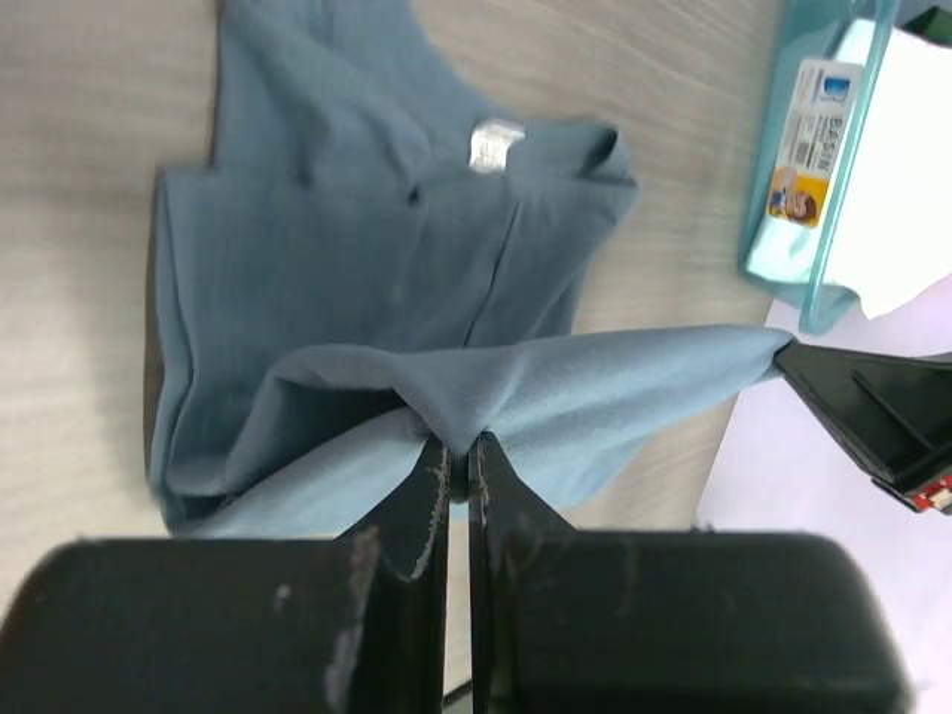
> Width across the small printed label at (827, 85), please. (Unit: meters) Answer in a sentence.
It's about 0.045 m across.
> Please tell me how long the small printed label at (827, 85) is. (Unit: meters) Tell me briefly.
Estimated 0.120 m.
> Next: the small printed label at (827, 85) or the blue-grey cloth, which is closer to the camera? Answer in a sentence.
The blue-grey cloth is in front.
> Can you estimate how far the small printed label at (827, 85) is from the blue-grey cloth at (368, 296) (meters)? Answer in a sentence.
My estimate is 0.389 m.
